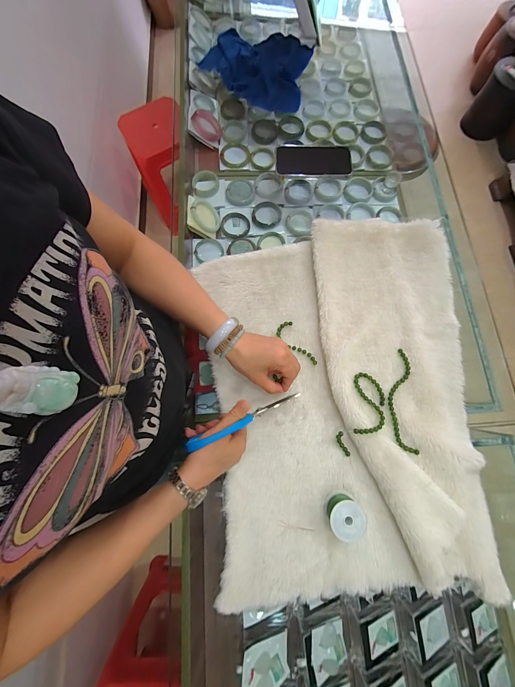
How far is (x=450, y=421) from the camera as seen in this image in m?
0.44

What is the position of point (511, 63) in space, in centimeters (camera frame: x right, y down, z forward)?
(138.7, -153.3, 129.8)

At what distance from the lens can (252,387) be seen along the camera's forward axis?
472 mm

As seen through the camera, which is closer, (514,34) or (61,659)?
(61,659)

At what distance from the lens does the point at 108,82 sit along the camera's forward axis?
1289 millimetres

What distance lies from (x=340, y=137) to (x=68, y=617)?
99.8 centimetres

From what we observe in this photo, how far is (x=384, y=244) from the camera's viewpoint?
48.8 cm

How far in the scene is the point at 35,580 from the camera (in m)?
0.29

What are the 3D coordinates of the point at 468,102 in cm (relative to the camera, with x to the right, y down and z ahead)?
(143.1, -163.9, 164.4)

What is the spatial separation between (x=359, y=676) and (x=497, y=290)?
1781 millimetres

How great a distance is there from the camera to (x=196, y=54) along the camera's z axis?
66.9cm

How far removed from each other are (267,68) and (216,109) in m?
0.16

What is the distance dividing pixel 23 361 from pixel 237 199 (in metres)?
0.59

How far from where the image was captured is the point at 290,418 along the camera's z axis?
0.46 m

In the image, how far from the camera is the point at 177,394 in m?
0.37

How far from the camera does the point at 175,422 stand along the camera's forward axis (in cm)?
38.7

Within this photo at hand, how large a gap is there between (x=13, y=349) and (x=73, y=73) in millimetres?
1571

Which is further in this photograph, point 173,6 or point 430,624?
point 173,6

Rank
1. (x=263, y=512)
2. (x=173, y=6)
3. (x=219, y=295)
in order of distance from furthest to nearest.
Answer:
(x=173, y=6), (x=219, y=295), (x=263, y=512)

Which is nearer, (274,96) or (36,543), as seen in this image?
(36,543)

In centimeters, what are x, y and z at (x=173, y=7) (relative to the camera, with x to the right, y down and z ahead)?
(-50.5, -204.0, 149.3)

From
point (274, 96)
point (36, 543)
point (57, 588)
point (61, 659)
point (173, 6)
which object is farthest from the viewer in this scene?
point (173, 6)

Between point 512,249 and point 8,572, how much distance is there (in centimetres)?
209.6
